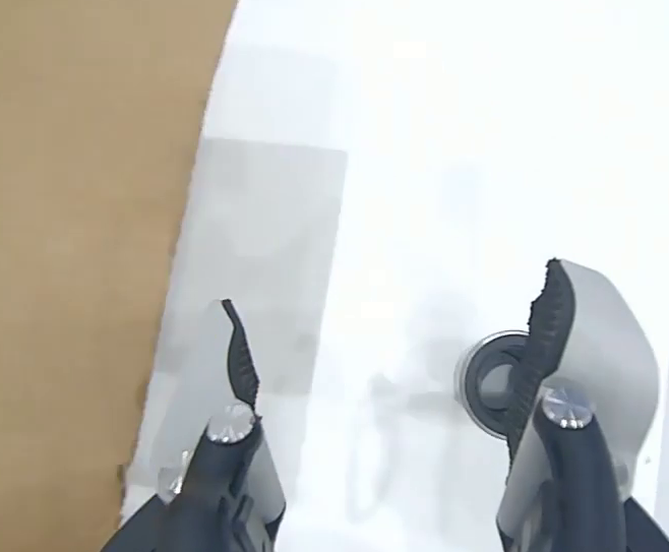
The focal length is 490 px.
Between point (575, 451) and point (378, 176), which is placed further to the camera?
point (378, 176)

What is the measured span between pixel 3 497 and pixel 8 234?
8.8 cm

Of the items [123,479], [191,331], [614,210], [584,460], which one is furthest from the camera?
[191,331]

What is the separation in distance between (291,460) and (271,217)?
15.5cm

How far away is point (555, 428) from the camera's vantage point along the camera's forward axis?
7.7cm

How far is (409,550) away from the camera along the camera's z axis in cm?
27.5

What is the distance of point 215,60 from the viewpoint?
0.593ft

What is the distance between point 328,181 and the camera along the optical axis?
12.82 inches

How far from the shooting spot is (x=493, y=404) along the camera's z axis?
0.713 ft

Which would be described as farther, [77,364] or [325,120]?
[325,120]

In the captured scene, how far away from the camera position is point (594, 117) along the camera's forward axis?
29.2cm

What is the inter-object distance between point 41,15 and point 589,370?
220mm

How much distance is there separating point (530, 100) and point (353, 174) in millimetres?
126

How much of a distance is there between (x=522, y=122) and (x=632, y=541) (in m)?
0.280

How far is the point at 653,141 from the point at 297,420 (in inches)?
11.23

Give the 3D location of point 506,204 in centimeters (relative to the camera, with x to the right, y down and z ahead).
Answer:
(10.5, -4.6, 29.6)

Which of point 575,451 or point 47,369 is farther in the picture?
point 47,369

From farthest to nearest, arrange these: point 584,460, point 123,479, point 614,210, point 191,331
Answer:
point 191,331
point 614,210
point 123,479
point 584,460

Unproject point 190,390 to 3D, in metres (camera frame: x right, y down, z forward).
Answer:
(-0.030, 0.024, 0.104)

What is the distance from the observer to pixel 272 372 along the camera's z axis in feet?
1.023

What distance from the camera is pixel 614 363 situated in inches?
3.28

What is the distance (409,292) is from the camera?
301 millimetres

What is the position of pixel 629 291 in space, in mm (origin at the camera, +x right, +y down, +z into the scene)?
(175, 8, 269)
